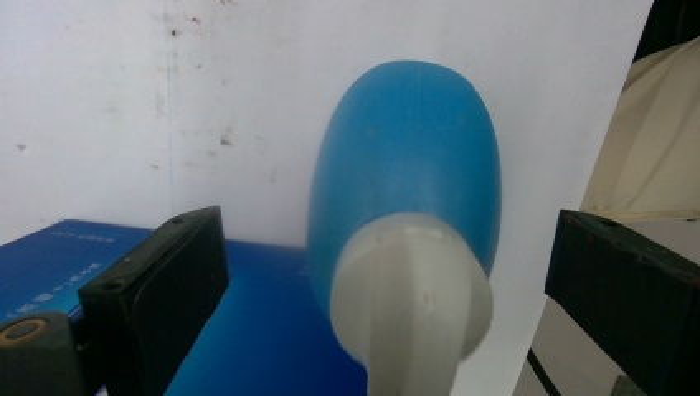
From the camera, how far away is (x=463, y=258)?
0.070m

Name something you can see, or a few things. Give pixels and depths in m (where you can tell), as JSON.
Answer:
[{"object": "white cap", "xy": [411, 296], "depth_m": 0.065}, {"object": "carton", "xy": [250, 330]}]

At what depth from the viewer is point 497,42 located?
23.0cm

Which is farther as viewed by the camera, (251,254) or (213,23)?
(251,254)

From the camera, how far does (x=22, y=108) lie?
254mm

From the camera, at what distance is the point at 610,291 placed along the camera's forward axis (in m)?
0.077

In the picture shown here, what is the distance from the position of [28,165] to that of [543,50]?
37.7cm

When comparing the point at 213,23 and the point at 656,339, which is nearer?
the point at 656,339

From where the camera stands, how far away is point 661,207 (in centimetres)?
37.9

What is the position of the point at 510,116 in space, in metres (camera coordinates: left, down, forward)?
(-0.111, -0.056, 0.243)

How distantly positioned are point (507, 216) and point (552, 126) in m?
0.070

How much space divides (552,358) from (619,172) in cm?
90.2

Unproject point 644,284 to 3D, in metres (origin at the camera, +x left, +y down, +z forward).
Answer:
(-0.057, 0.017, 0.069)

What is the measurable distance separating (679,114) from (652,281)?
413 millimetres

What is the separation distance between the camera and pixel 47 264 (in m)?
0.220

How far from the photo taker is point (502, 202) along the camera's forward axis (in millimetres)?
260

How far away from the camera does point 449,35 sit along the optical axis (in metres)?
0.230

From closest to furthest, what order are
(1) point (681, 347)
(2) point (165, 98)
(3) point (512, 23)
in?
(1) point (681, 347)
(3) point (512, 23)
(2) point (165, 98)
